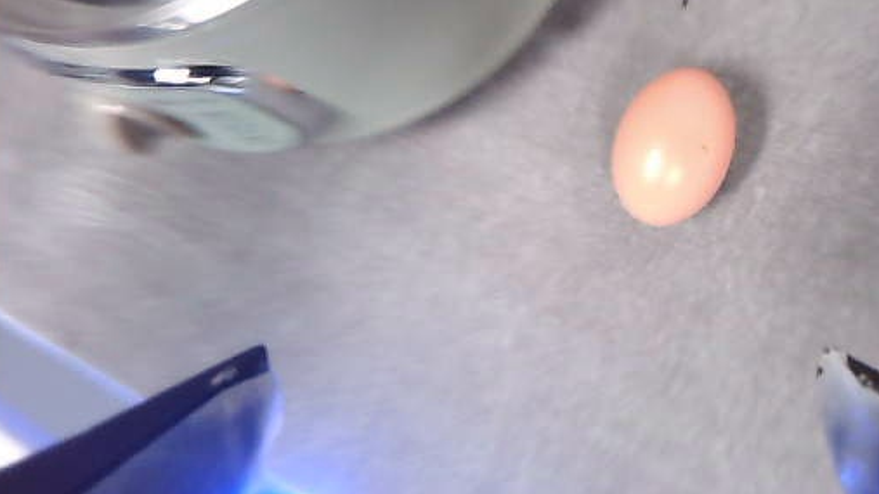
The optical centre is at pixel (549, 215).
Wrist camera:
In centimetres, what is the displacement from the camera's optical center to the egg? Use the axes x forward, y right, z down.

(27.4, 4.5, -2.9)

